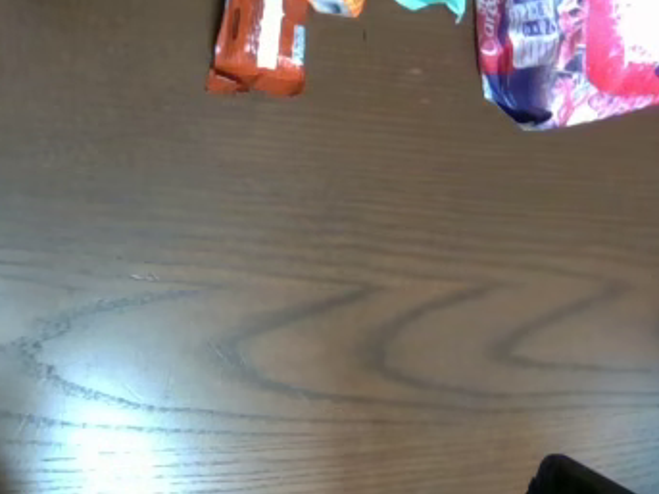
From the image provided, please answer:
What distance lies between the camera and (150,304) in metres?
0.34

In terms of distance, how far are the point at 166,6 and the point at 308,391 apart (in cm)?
23.7

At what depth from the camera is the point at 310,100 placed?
0.35 m

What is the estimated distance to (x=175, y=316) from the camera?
347 mm

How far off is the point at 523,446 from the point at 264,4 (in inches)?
13.81

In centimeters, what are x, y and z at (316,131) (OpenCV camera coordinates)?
(-0.9, -6.5, 35.8)

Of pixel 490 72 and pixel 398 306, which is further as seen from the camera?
pixel 398 306

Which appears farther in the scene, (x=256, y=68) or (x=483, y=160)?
(x=483, y=160)

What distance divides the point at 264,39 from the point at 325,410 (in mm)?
226

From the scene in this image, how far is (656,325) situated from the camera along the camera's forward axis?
0.49m

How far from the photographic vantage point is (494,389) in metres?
0.45

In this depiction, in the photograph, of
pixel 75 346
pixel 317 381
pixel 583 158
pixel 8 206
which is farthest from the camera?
pixel 583 158

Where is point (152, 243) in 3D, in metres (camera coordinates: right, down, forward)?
(-0.097, -0.002, 0.334)

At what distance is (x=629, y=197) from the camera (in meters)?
0.46

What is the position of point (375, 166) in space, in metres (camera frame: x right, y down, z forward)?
(0.025, -0.047, 0.377)

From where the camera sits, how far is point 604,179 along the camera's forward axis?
1.459 feet

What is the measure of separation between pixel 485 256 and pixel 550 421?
143 millimetres

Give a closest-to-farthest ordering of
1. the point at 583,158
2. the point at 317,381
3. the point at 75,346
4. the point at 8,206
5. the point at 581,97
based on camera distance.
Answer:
the point at 8,206
the point at 75,346
the point at 581,97
the point at 317,381
the point at 583,158

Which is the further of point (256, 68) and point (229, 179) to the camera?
point (229, 179)

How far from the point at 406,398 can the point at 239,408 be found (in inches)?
4.48

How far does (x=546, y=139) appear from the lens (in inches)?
16.55

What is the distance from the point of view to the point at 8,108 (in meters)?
0.29

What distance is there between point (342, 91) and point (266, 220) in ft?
0.28
